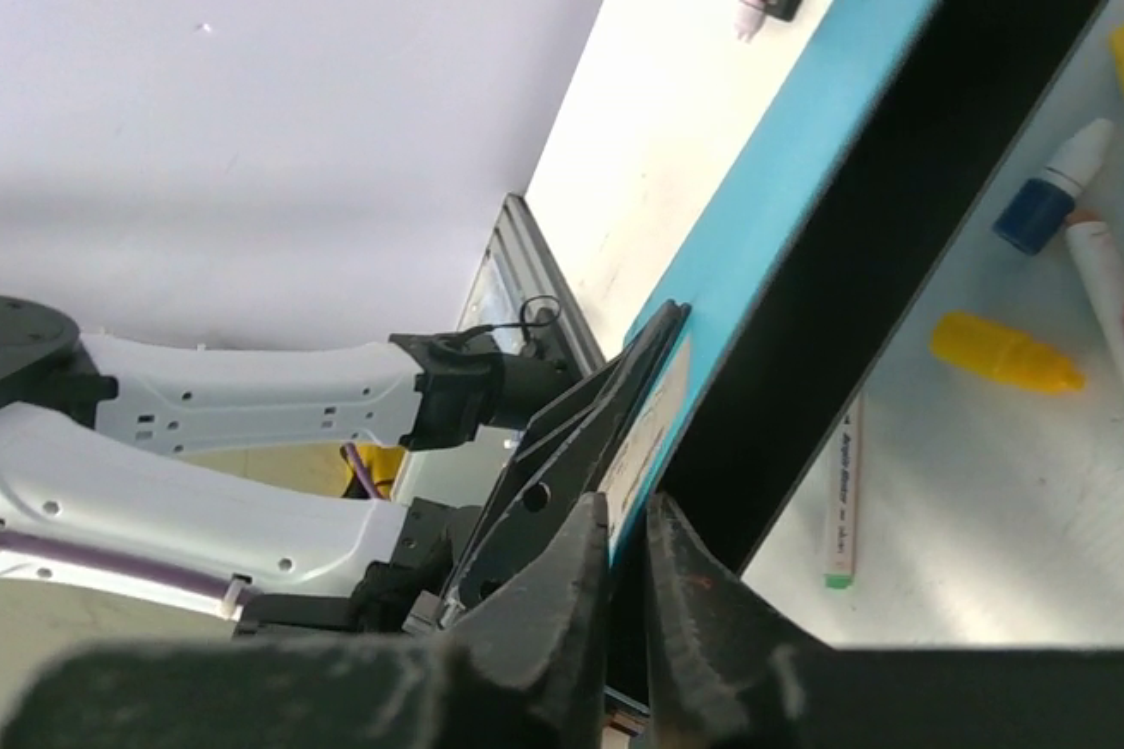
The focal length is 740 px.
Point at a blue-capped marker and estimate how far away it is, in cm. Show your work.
Position in the image: (1032, 222)
Endpoints: (1014, 244), (1107, 120)
Span in pixels = sqrt((1107 - 1014)^2 + (244 - 120)^2) = 155 px
Physical span ≈ 5.5 cm
Depth = focal length * physical span / span in pixels = 740 * 5.5 / 155 = 26.3 cm
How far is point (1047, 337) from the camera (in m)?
0.280
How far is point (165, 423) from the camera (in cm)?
38.8
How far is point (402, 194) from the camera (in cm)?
78.5
